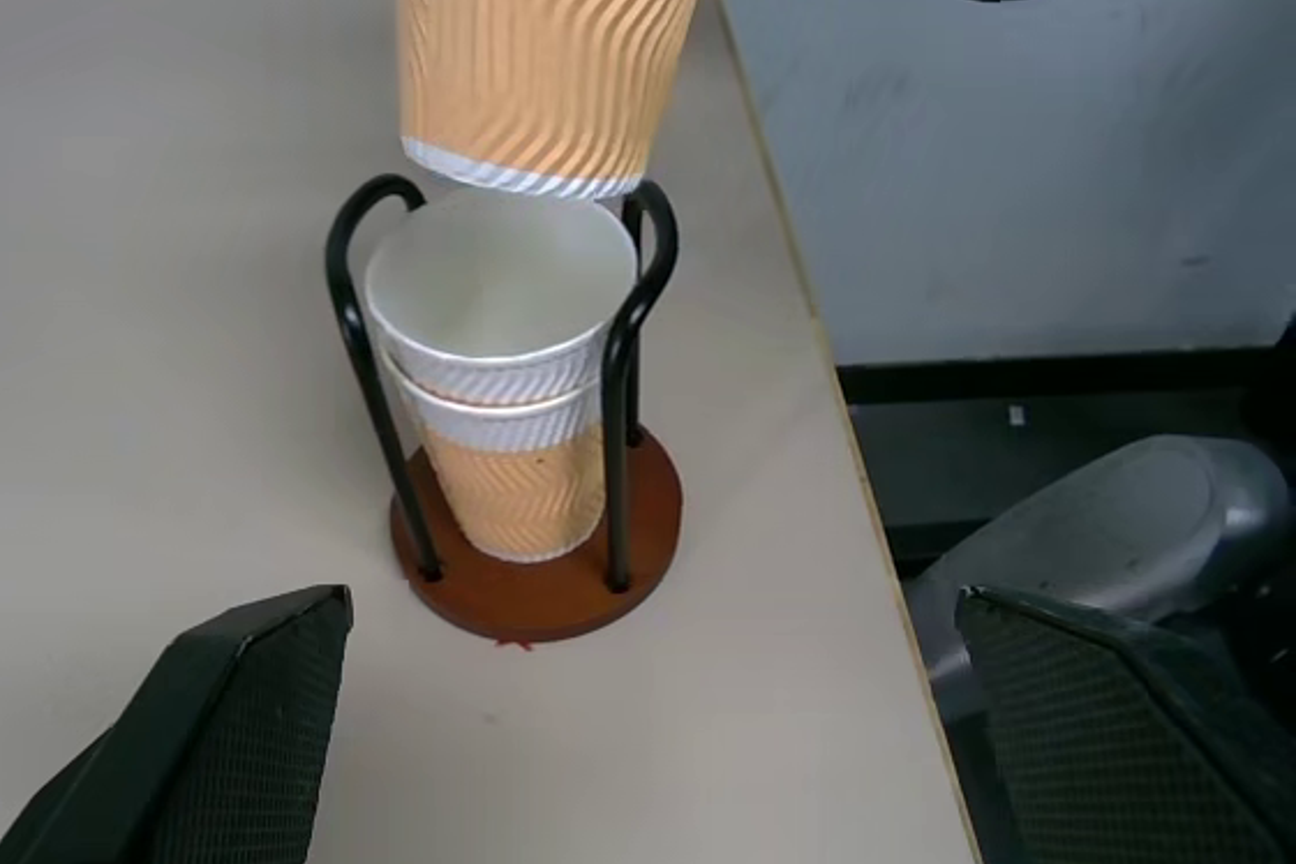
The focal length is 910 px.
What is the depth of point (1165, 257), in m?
0.914
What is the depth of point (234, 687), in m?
0.073
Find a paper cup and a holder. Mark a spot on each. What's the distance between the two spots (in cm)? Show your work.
Paper cup: pixel (534, 86), depth: about 16.8 cm
Holder: pixel (560, 599), depth: about 30.1 cm
Difference in the image plane: about 10.3 cm
Depth difference = 30.1 - 16.8 = 13.3 cm
Straight-line distance = sqrt(difference in the image plane^2 + depth difference^2) = sqrt(10.3^2 + 13.3^2) = 16.8 cm
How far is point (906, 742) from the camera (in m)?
0.276
